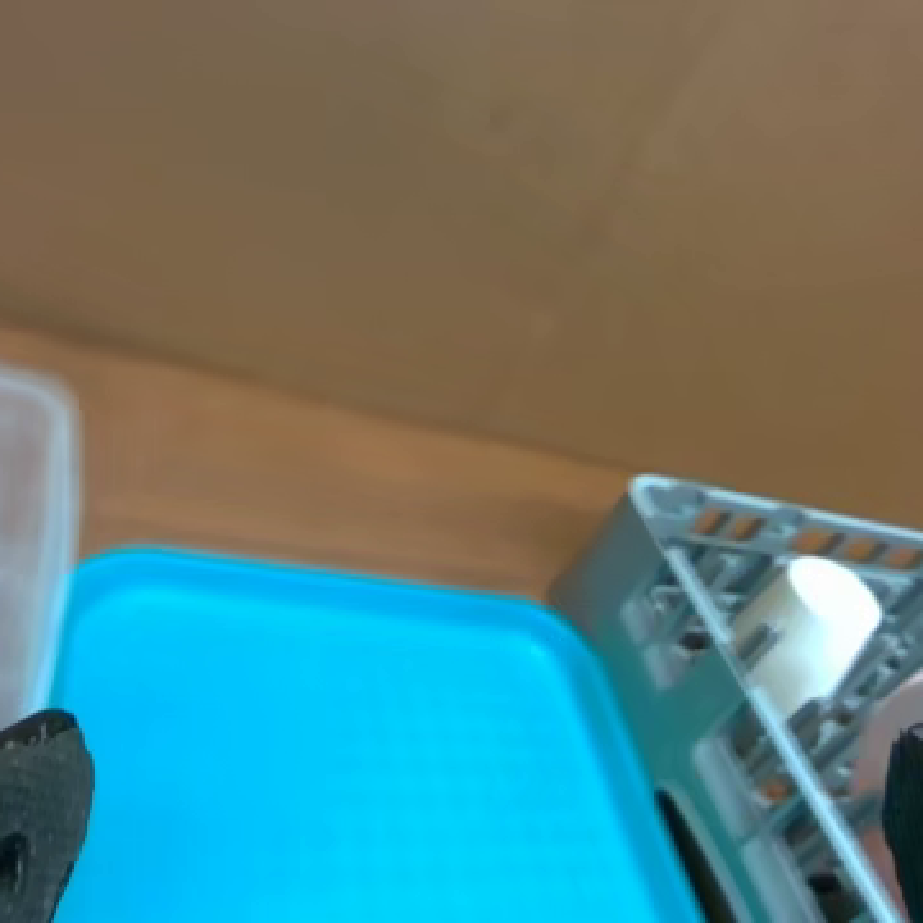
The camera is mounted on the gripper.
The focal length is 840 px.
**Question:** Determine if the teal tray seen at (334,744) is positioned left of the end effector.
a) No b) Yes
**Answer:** b

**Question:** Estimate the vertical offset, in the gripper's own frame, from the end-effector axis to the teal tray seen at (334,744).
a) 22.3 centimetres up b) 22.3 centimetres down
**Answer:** b

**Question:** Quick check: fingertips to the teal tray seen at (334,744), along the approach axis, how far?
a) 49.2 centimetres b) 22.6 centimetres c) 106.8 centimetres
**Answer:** b

